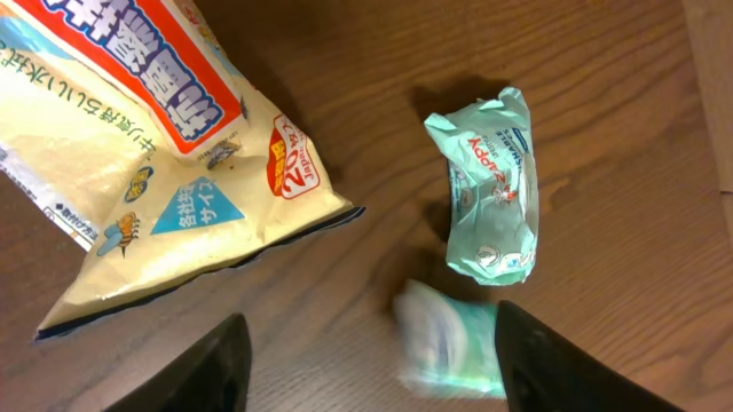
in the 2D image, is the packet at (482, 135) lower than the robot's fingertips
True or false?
False.
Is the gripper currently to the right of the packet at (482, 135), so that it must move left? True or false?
False.
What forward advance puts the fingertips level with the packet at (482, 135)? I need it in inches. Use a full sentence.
The fingertips would draw even with the packet at (482, 135) after a forward move of 5.3 in.
